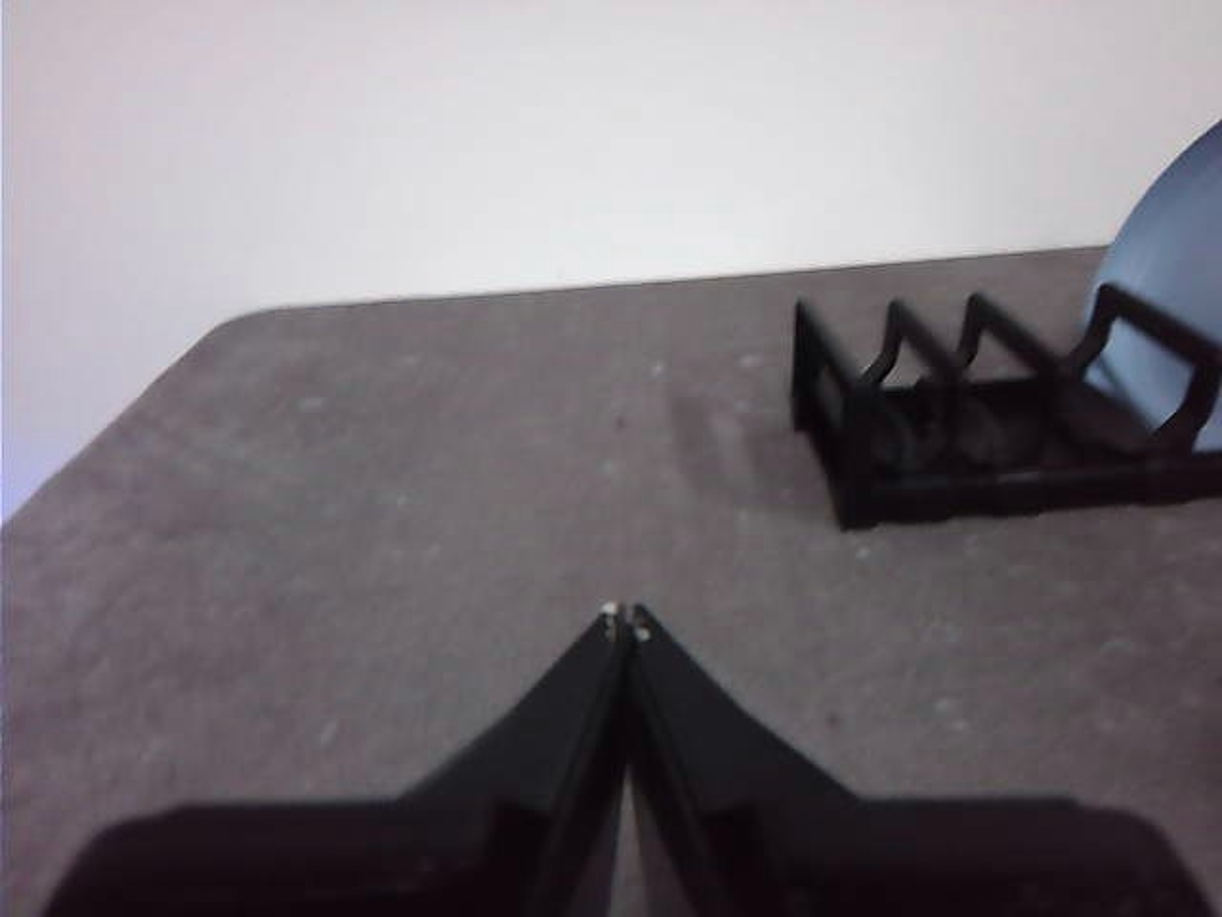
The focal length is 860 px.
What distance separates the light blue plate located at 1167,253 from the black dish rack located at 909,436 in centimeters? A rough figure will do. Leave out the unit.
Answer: 19
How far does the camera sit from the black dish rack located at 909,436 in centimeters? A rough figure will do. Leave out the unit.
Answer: 45
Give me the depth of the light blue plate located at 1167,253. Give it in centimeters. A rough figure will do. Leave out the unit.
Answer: 49
